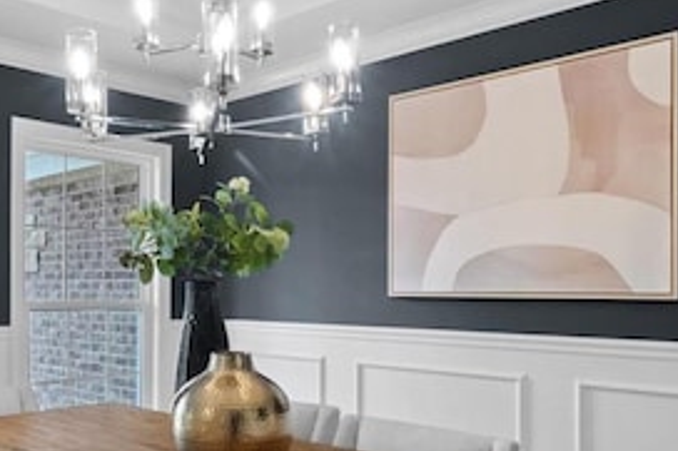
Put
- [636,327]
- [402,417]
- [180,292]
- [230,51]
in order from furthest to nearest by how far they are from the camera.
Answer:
[180,292], [402,417], [636,327], [230,51]

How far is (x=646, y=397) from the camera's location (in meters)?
3.03

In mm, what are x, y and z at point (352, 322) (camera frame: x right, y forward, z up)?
(50, 3900, -516)

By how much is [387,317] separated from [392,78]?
3.97 feet

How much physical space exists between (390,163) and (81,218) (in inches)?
69.9

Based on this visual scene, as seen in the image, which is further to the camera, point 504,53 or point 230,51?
point 504,53

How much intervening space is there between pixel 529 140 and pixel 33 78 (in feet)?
8.30

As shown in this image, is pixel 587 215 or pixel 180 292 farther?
pixel 180 292

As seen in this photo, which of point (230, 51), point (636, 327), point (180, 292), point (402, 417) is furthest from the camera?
point (180, 292)

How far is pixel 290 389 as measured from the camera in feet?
13.5

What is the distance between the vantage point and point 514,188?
337cm

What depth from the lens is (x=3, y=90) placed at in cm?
368

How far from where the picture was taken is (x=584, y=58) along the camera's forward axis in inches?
127

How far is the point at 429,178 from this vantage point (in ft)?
11.9

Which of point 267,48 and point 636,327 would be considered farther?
point 636,327

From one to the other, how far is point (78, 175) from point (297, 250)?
1345mm

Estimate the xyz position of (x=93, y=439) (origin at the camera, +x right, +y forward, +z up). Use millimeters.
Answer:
(-756, 2132, -659)

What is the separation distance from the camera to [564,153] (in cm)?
324

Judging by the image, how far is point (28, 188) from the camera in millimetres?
3791

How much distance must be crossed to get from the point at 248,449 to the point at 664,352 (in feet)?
6.50

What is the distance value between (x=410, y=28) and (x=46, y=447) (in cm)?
263

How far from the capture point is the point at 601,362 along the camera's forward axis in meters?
3.13

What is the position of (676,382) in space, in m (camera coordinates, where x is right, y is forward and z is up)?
(1.23, 2.97, -0.60)
